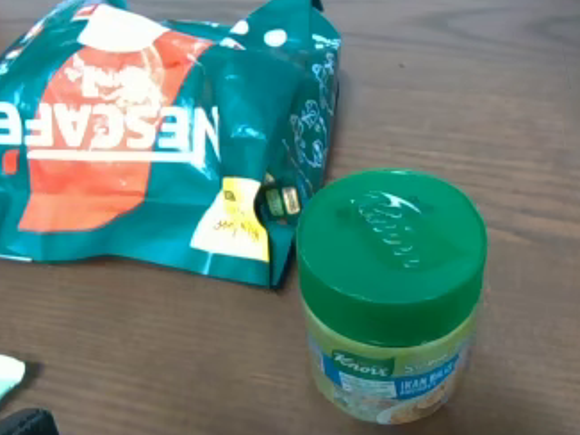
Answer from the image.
Sliding a ruler held flat across the picture from its top edge downward, which of the green packet located at (129, 147) or the green-lidded jar does the ruler reach first? Answer: The green packet
When the green-lidded jar and the green packet located at (129, 147) are slid together sideways, which edge of the green-lidded jar makes contact, right or left? Answer: Left
If the green-lidded jar is tapped gently on its right side as the camera sees it, so it shifts a bit, are the green packet located at (129, 147) and the green-lidded jar closer together or further apart afterwards? Answer: Closer together
Is the arm less likely to bump nearby things while moving the green-lidded jar than while moving the green packet located at (129, 147)? Answer: Yes
From a fixed spot the same distance from both, which of the green-lidded jar or the green packet located at (129, 147) would need less zoom to fill the frame? Answer: The green packet
If a photographer sorted just the green-lidded jar and the green packet located at (129, 147) into near and far layers, would the green packet located at (129, 147) go in the foreground or the background? Answer: The background
